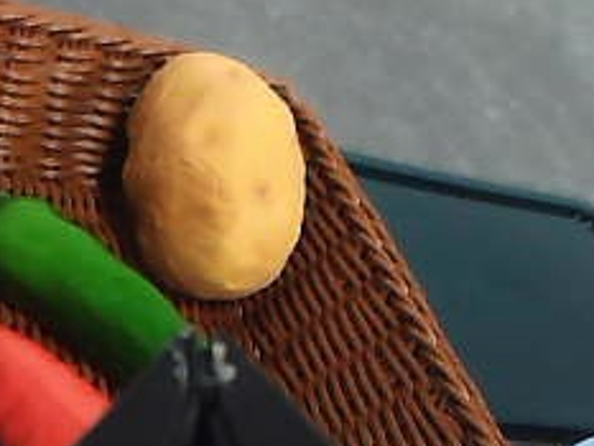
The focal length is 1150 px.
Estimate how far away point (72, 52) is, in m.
0.426
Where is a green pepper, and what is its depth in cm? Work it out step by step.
Location: (44, 263)
Opposite edges: (23, 307), (81, 229)
Size in pixels = √((81 - 23)² + (307 - 229)²) = 97 px
Physical size ≈ 3.0 cm
Depth = focal length × physical size / size in pixels = 1150 × 3.0 / 97 = 35.6 cm
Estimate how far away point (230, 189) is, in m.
0.387
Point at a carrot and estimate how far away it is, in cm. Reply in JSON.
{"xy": [34, 403], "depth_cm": 31.2}
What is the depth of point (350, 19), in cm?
72.5
